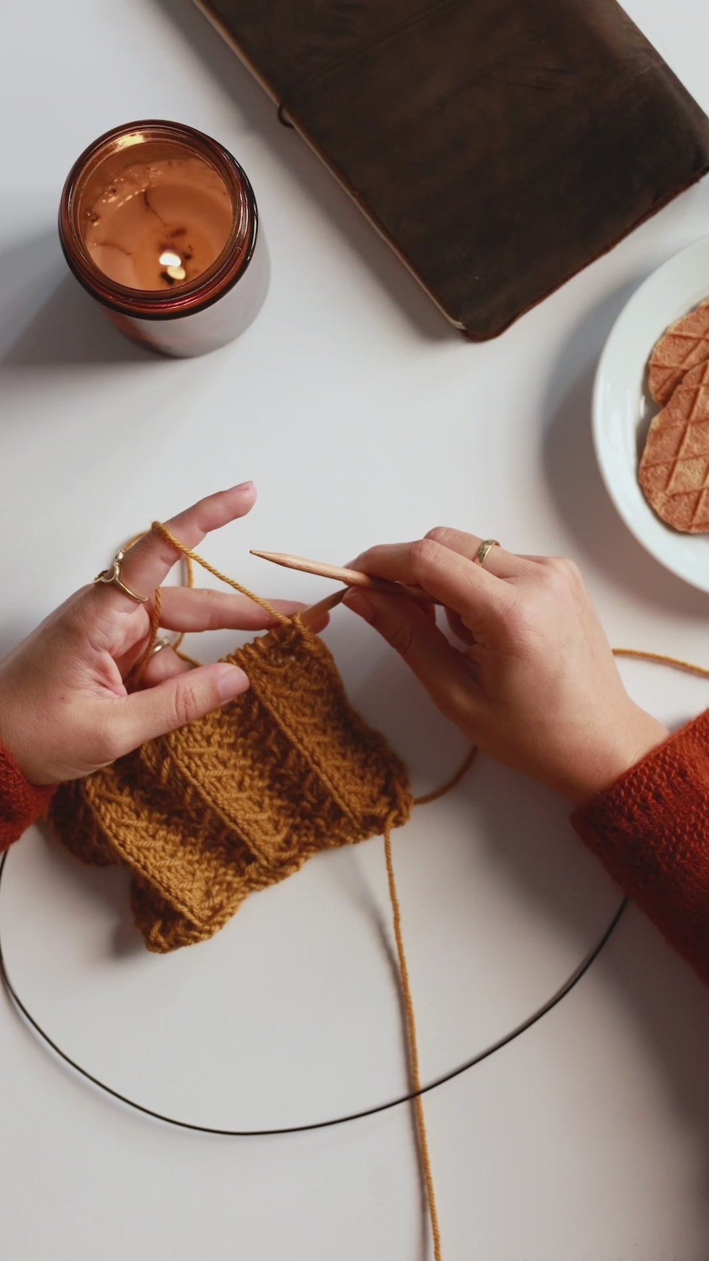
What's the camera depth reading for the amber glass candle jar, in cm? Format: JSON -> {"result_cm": 42.6}
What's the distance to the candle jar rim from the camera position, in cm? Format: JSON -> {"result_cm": 39.7}
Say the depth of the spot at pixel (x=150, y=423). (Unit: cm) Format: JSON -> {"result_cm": 46.0}
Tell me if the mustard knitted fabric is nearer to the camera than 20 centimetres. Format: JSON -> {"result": false}
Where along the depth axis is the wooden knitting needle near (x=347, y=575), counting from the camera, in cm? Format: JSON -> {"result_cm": 40.1}
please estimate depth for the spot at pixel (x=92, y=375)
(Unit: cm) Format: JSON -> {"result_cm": 46.3}
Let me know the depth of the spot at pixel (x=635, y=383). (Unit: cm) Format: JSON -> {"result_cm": 44.1}
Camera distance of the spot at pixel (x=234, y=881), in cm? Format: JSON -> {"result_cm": 42.8}
